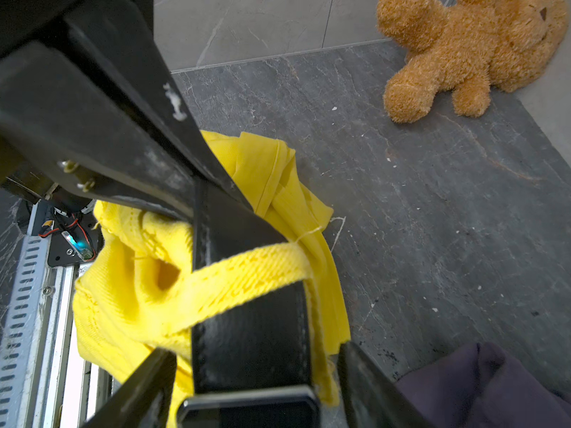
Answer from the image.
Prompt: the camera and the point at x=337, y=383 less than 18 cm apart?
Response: No.

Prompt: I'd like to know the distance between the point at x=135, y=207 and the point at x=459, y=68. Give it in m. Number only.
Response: 0.522

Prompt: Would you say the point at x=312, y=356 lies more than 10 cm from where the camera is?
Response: No.

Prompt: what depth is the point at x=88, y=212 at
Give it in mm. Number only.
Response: 327

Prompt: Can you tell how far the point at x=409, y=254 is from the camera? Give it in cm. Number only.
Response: 35.3

